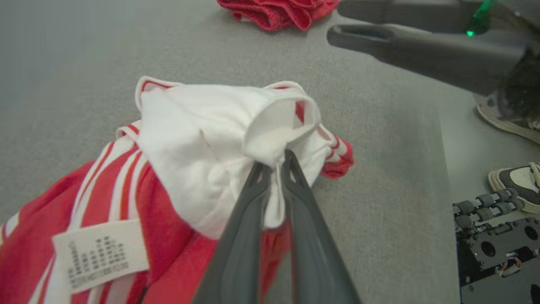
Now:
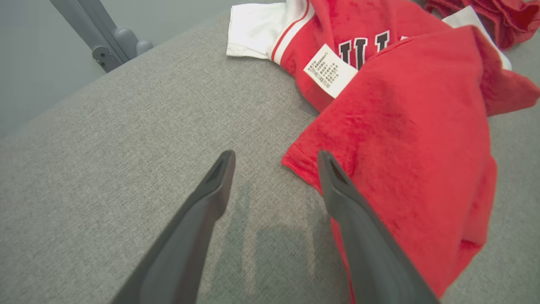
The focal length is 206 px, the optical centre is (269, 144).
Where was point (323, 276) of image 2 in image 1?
out of view
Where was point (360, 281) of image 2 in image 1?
on the gripper
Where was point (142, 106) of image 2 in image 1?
out of view
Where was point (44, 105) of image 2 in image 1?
out of view
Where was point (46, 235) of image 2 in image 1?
out of view
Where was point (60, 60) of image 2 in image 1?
out of view
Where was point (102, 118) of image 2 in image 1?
out of view
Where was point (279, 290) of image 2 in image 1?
out of view
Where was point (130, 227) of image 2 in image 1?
out of view
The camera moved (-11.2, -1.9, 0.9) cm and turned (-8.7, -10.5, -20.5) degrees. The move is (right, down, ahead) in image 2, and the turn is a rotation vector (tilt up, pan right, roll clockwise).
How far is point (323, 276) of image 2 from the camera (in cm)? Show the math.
In image 1: out of view, so can't triangulate
Depth ≈ 13.1 cm
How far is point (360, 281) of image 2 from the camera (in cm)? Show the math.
In image 1: it moves with the camera, so can't triangulate
Depth ≈ 6.1 cm
